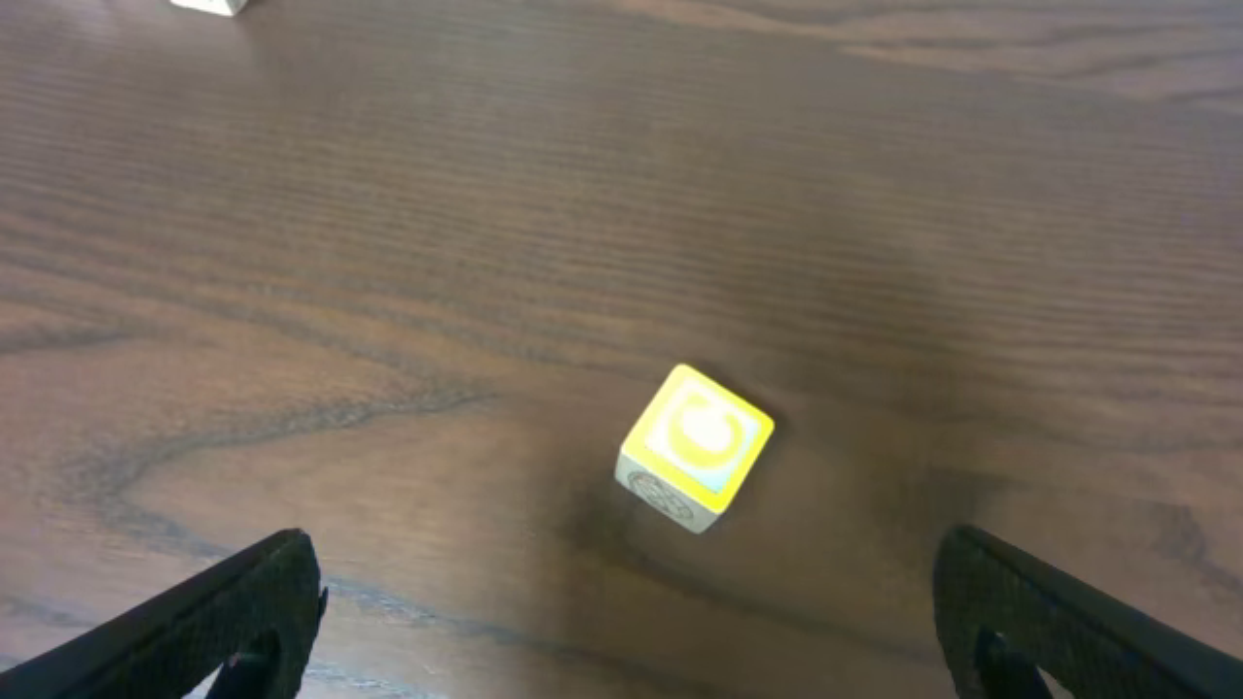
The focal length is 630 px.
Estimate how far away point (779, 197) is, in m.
0.233
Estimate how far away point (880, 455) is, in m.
0.192
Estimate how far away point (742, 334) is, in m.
0.207
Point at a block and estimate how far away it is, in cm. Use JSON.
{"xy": [692, 445], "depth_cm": 15.9}
